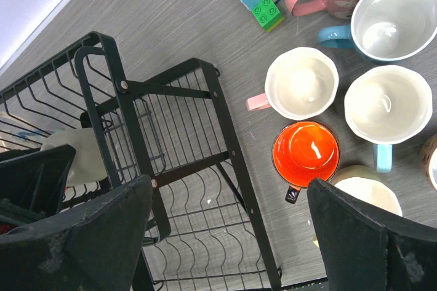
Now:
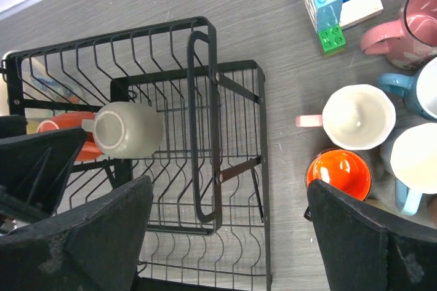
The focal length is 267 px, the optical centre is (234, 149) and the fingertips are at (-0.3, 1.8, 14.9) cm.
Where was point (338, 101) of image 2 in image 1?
[275, 73]
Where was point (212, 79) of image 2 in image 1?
[117, 88]
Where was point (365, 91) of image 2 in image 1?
[298, 55]
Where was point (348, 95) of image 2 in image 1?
[282, 64]
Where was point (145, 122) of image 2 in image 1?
[86, 146]
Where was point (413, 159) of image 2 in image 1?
[370, 111]
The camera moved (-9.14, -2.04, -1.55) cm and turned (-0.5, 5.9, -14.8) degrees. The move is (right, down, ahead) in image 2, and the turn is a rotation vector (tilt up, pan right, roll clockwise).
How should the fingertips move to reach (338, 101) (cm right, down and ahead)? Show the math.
Match in image 1: (275, 73)
Lens distortion: small
With the camera's turn undone = (275, 73) rotated by (0.5, -5.9, 14.8) degrees = (266, 81)
Shift in x = 266 - 338 = -72 px
Pixels from centre = 266 - 234 = 32 px
Depth = (focal length * move right - pixels from centre * move ahead) / shift = (267 * (-9.14) - 32 * (-1.55)) / (-72) = (-2440.38 - (-49.6)) / (-72) = -2390.78 / (-72) = 33.2 cm
Right of the camera = (x - centre x) * depth / focal length = (338 - 234) * 33.2 / 267 = 12.9 cm
Down from the camera = (y - centre y) * depth / focal length = (101 - 149) * 33.2 / 267 = -6.0 cm
From the fingertips = (right, down, depth) - fingertips = (12.9, -6.0, 33.2) - (-0.3, 1.8, 14.9) = (13.2, -7.8, 18.3) cm
Is that point where the fingertips would close? no
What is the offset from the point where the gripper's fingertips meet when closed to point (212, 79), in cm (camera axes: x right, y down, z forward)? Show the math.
Match in image 1: (117, 88)
Lens distortion: small
With the camera's turn undone = (117, 88) rotated by (0.5, -5.9, 14.8) degrees = (104, 50)
Shift in x = 104 - 212 = -108 px
Pixels from centre = 104 - 234 = -130 px
Depth = (focal length * move right - pixels from centre * move ahead) / shift = (267 * (-9.14) - (-130) * (-1.55)) / (-108) = (-2440.38 - 201.5) / (-108) = -2641.88 / (-108) = 24.5 cm
Right of the camera = (x - centre x) * depth / focal length = (212 - 234) * 24.5 / 267 = -2.0 cm
Down from the camera = (y - centre y) * depth / focal length = (79 - 149) * 24.5 / 267 = -6.4 cm
From the fingertips = (right, down, depth) - fingertips = (-2.0, -6.4, 24.5) - (-0.3, 1.8, 14.9) = (-1.7, -8.2, 9.6) cm
Is that point where the fingertips would close? no
